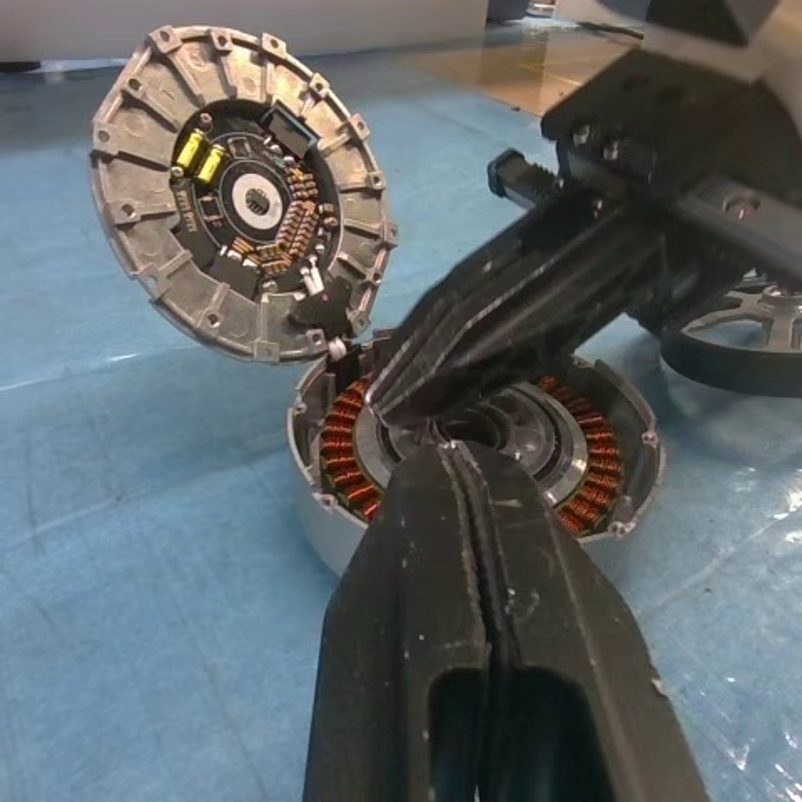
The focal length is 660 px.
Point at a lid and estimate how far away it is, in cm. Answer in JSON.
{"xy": [238, 184], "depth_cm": 17.6}
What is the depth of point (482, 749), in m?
0.06
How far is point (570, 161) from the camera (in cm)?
15.3
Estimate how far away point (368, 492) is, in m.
0.15
